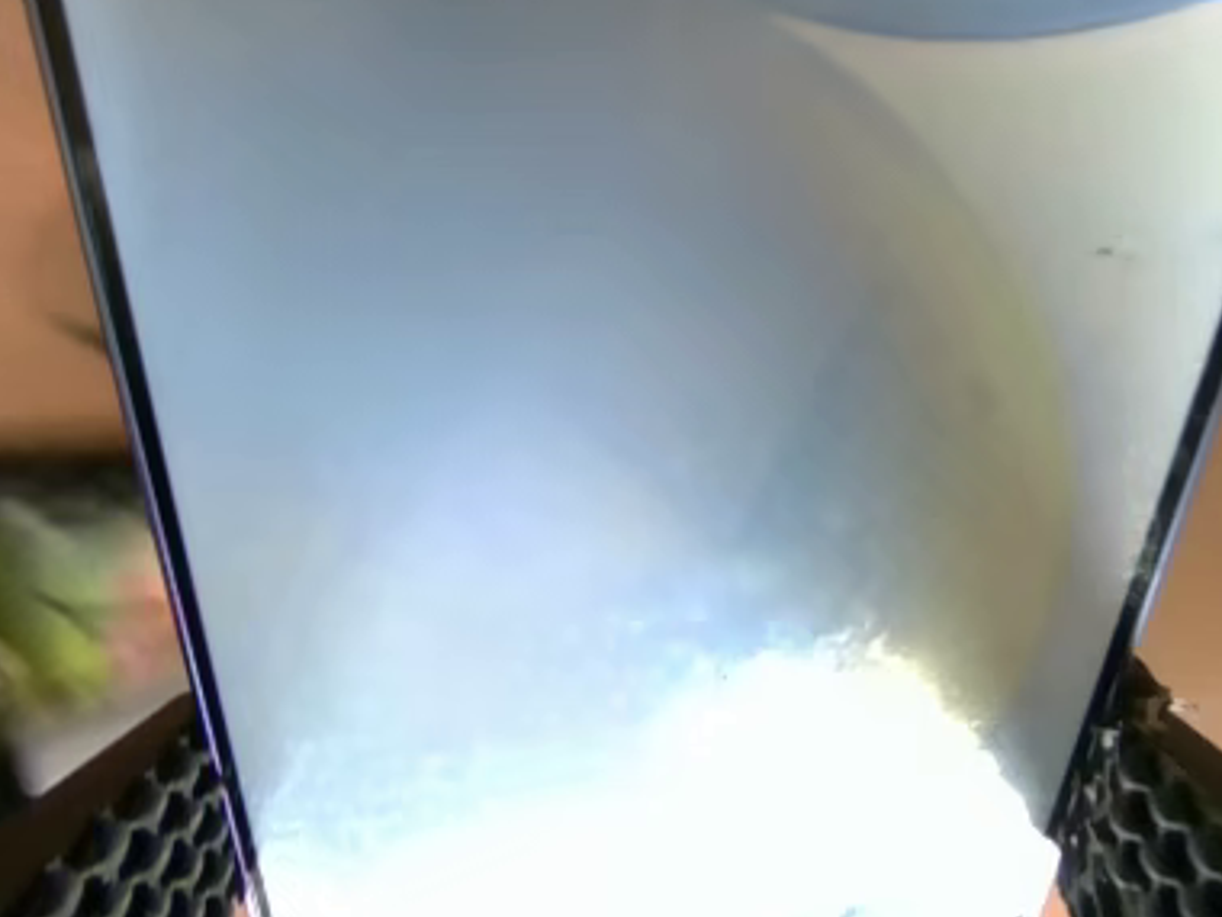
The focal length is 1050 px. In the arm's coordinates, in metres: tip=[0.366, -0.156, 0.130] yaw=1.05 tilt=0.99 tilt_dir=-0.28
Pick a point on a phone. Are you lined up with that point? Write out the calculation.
Phone: at (689, 146)
Going straight down, the gripper lands at: (600, 748)
Gap right in the picture ≈ 0.021 m
Gap up in the picture ≈ 0.032 m
Picture right, in the arm's axes = (cos(yaw), sin(yaw)) = (cos(1.05), sin(1.05)) = (0.498, 0.867)
Picture up, in the arm's axes = (-sin(yaw), cos(yaw)) = (-0.867, 0.498)
Move = gap right × picture right + gap up × picture up = 0.021 × (0.498, 0.867) + 0.032 × (-0.867, 0.498) = (-0.017, 0.034) m
New position = tip + move = (0.366, -0.156) + (-0.017, 0.034) = (0.349, -0.122) m
Length of the move = √((-0.017)² + 0.034²) = 0.038 m
Lined up (within 0.02 m)? 0.038 ≥ 0.02, so no
